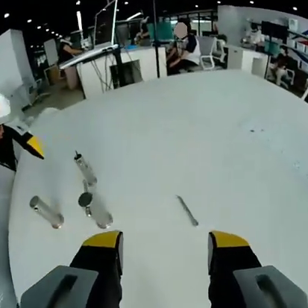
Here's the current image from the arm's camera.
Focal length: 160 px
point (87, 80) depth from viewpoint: 175.6 cm
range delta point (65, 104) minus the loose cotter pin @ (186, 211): 234.7 cm
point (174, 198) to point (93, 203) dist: 11.6 cm
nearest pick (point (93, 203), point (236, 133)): point (93, 203)
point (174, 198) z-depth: 22.4 cm
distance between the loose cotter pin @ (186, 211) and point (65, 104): 308.5 cm
